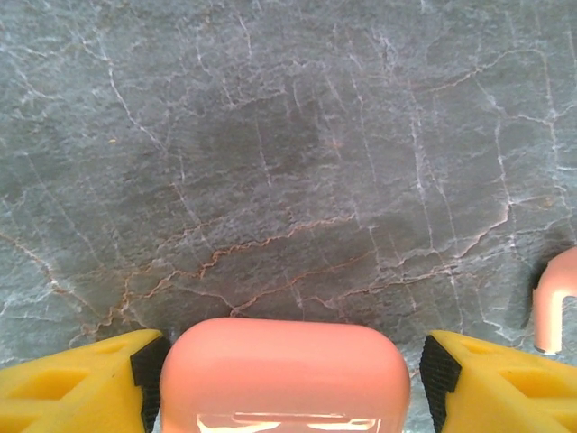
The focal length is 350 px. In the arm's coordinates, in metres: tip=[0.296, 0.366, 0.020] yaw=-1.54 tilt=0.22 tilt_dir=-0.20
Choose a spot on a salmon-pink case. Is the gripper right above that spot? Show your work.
Salmon-pink case: at (284, 356)
Going straight down, the gripper lands at: (293, 346)
Gap right in the image ≈ -0.003 m
Gap up in the image ≈ 0.010 m, after correcting for the viewing angle (in raw pixels, the point is below the landing spot)
Image right, in the arm's axes = (cos(yaw), sin(yaw)) = (cos(-1.54), sin(-1.54)) = (0.031, -1.000)
Image up, in the arm's axes = (-sin(yaw), cos(yaw)) = (1.000, 0.031)
Move = gap right × image right + gap up × image up = -0.003 × (0.031, -1.000) + 0.010 × (1.000, 0.031) = (0.010, 0.003) m
Goal = tip + move = (0.296, 0.366) + (0.010, 0.003) = (0.306, 0.369) m
Distance to move = √(0.010² + 0.003²) = 0.010 m
Lined up (within 0.02 m)? 0.010 < 0.02, so yes
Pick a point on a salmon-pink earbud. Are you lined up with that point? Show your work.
Salmon-pink earbud: at (554, 311)
Going straight down, the gripper lands at: (293, 346)
Gap right in the image ≈ 0.069 m
Gap up in the image ≈ 0.009 m
Image right, in the arm's axes = (cos(yaw), sin(yaw)) = (cos(-1.54), sin(-1.54)) = (0.031, -1.000)
Image up, in the arm's axes = (-sin(yaw), cos(yaw)) = (1.000, 0.031)
Move = gap right × image right + gap up × image up = 0.069 × (0.031, -1.000) + 0.009 × (1.000, 0.031) = (0.011, -0.069) m
Goal = tip + move = (0.296, 0.366) + (0.011, -0.069) = (0.307, 0.297) m
Distance to move = √(0.011² + (-0.069)²) = 0.070 m
Lined up (within 0.02 m)? 0.070 ≥ 0.02, so no
